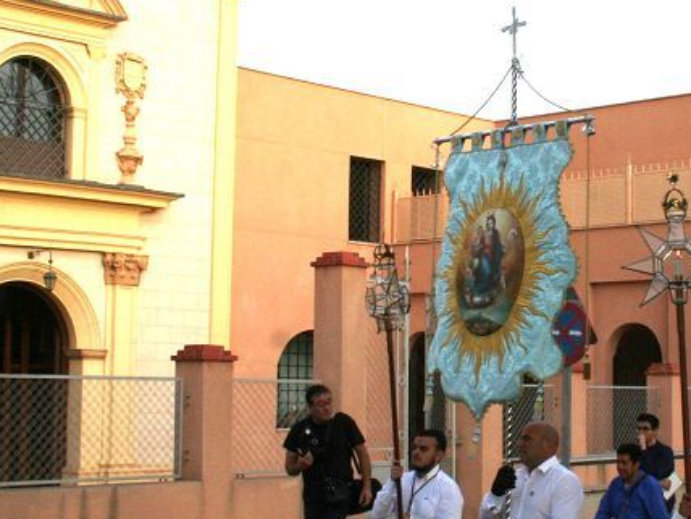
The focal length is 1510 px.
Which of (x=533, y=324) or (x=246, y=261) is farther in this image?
(x=246, y=261)

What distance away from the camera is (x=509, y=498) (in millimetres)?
9048

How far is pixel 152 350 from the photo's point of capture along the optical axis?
2402cm

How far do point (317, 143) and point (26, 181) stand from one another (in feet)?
23.5

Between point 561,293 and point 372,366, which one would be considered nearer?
point 561,293

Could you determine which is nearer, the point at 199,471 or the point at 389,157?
the point at 199,471

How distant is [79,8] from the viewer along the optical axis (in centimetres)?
2315

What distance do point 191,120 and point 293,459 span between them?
12.9 metres

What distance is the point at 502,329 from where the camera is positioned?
14.3 metres

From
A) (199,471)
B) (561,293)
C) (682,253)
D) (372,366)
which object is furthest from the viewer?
(372,366)

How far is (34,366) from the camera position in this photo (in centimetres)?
2419

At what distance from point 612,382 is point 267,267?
6724 mm

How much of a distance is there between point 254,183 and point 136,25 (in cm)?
407

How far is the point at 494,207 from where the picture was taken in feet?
48.3

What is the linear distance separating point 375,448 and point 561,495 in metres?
16.1

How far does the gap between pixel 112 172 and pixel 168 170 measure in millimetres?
1106

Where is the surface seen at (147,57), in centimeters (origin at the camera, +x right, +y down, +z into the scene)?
(-309, -319, 2430)

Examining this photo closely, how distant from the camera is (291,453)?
12802mm

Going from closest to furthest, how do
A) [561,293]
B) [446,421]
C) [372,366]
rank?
[561,293], [446,421], [372,366]

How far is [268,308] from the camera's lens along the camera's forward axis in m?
27.0

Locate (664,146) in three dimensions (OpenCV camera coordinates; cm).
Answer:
(642, -228, 2988)

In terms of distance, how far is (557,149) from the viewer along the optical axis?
14236 millimetres

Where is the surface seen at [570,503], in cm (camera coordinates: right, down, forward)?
(126, 137, 841)
